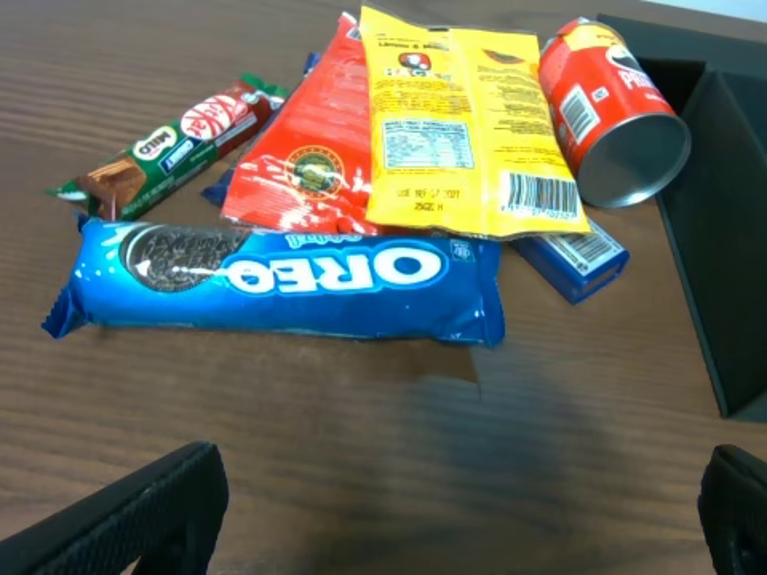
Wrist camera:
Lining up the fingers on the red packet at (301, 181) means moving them 78 millimetres left and 6 millimetres up.
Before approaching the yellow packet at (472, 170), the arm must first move 6 millimetres right and 14 millimetres up.
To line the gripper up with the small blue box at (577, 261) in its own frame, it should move 60 millimetres right and 31 millimetres down.
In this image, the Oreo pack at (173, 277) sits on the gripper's left.
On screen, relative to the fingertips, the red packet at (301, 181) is higher.
